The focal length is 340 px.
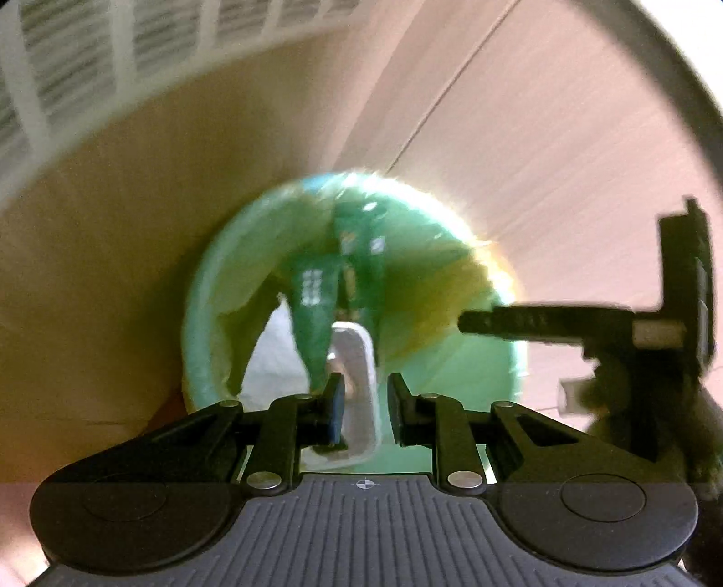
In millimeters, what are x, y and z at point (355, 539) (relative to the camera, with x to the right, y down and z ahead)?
(-1, 40, 45)

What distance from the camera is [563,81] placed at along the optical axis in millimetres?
199

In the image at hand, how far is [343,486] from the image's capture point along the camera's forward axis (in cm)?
5.9

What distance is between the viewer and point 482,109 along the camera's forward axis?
0.26 meters

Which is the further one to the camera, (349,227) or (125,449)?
(349,227)

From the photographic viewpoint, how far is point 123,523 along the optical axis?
39 mm

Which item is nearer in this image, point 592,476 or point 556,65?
point 592,476

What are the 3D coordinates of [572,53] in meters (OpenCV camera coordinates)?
(0.163, -0.187, 0.176)

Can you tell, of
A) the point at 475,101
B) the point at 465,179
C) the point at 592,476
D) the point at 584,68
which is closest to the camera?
the point at 592,476

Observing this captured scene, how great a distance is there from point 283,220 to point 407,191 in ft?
0.42

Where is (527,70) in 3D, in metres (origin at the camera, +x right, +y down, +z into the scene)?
(0.133, -0.181, 0.208)

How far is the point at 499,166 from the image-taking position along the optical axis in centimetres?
29.3

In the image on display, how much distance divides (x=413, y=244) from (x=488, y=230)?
0.09 meters

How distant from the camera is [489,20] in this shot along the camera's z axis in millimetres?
187

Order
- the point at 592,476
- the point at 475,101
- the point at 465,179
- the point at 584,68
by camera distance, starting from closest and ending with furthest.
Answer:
1. the point at 592,476
2. the point at 584,68
3. the point at 475,101
4. the point at 465,179

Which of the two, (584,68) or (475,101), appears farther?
(475,101)

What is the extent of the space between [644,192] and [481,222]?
182mm

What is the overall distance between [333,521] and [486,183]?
331 mm

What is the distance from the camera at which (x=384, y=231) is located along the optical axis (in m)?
0.34

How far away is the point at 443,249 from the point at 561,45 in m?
0.24

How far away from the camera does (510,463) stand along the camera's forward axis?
2.69 inches

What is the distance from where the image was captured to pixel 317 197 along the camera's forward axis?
298 millimetres

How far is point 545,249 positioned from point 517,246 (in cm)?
3.2
